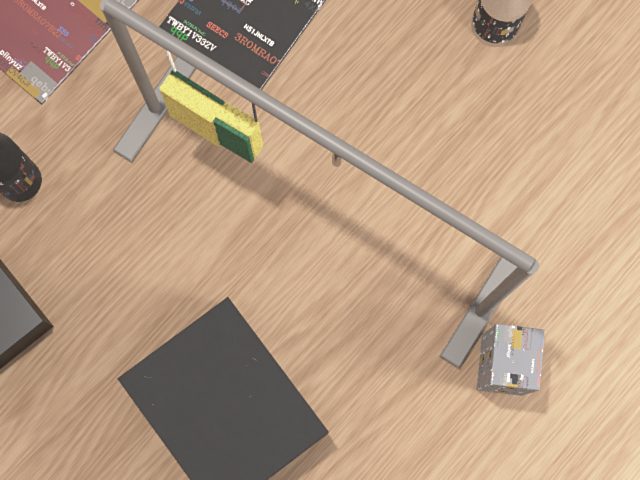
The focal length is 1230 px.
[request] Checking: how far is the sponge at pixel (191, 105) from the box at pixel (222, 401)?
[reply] roughly 1.2 ft
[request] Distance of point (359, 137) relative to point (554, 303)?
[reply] roughly 1.1 ft
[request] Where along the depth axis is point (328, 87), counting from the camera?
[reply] roughly 5.5 ft
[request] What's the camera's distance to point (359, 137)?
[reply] roughly 5.5 ft
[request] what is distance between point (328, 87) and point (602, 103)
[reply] roughly 1.2 ft
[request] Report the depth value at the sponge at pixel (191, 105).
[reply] roughly 4.5 ft
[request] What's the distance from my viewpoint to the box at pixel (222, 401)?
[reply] roughly 5.0 ft
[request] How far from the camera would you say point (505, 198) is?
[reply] roughly 5.4 ft
